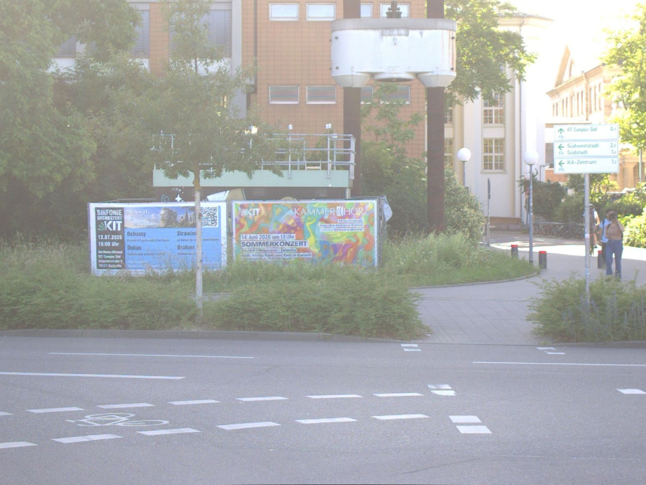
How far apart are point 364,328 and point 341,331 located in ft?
1.27

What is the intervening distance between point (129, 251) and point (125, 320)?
9.98 metres

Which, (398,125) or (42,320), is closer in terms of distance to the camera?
(42,320)

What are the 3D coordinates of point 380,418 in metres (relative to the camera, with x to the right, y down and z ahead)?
(0.51, 1.55, 12.25)

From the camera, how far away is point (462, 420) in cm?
1217

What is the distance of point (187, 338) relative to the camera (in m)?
22.2

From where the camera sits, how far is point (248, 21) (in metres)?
60.5

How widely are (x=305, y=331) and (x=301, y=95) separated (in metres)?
39.3

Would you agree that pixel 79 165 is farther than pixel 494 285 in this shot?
Yes

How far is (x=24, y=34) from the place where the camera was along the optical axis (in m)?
35.2

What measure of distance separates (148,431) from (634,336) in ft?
37.0

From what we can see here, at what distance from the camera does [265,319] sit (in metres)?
22.6

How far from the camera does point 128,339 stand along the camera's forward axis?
72.4 feet

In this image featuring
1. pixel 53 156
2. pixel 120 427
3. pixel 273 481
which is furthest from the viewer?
pixel 53 156

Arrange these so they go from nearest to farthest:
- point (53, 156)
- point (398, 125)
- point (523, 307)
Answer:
1. point (523, 307)
2. point (53, 156)
3. point (398, 125)

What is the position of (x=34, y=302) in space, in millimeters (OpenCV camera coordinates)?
(-4874, 1011, 23424)

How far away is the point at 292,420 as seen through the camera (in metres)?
12.1

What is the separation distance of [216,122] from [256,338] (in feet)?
11.6

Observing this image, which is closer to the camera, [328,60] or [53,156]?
[53,156]

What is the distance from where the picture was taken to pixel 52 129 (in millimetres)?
35168

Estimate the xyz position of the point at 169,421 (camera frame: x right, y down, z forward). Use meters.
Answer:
(-1.33, 1.54, 12.00)

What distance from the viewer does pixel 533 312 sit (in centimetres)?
2526

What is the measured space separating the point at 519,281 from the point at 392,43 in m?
9.52
